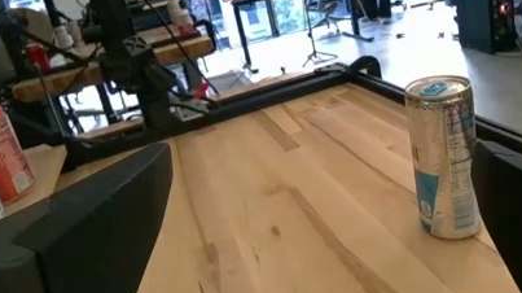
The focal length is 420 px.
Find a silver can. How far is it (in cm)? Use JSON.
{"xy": [439, 95], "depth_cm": 32.5}
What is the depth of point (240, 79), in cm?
324.4
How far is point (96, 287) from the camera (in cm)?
7.4
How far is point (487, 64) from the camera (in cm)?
320.0
